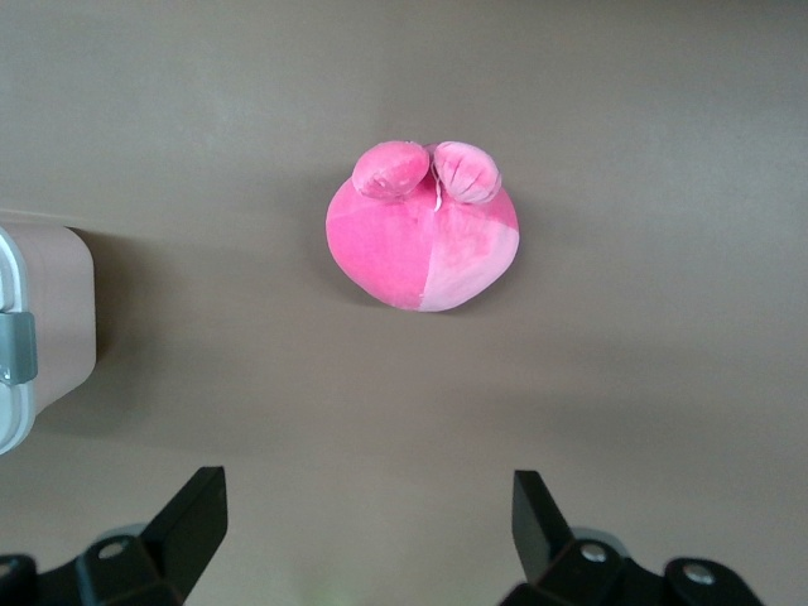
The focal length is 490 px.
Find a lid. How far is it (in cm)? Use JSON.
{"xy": [18, 331], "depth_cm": 41.5}
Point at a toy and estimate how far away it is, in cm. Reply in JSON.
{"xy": [422, 227], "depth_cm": 39.8}
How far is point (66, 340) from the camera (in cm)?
49.9
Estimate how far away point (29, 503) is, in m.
0.633
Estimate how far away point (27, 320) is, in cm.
42.2
